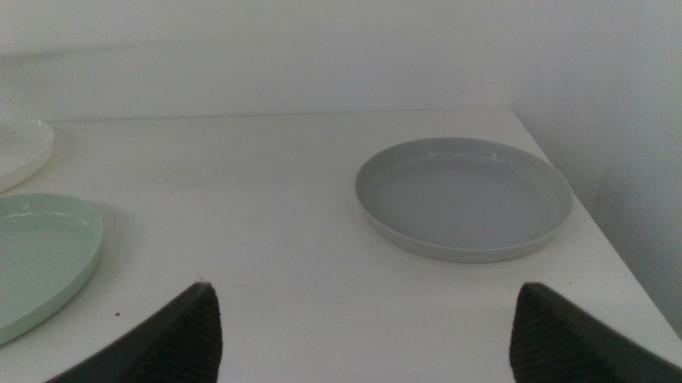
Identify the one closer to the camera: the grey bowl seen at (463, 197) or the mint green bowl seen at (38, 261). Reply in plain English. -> Out of the grey bowl seen at (463, 197) and the mint green bowl seen at (38, 261), closest to the camera is the mint green bowl.
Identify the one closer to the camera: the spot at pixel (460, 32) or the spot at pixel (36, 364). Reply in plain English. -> Out of the spot at pixel (460, 32) and the spot at pixel (36, 364), closest to the camera is the spot at pixel (36, 364).
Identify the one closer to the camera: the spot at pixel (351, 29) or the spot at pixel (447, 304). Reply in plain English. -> Out of the spot at pixel (351, 29) and the spot at pixel (447, 304), closest to the camera is the spot at pixel (447, 304).
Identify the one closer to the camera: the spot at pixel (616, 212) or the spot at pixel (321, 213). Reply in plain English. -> Out of the spot at pixel (616, 212) and the spot at pixel (321, 213), closest to the camera is the spot at pixel (321, 213).
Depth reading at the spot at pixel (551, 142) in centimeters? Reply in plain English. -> The estimated depth of the spot at pixel (551, 142) from the camera is 64.5 cm.
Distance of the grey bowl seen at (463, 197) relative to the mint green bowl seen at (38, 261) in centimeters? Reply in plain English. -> The estimated distance from the grey bowl seen at (463, 197) to the mint green bowl seen at (38, 261) is 35.5 cm.
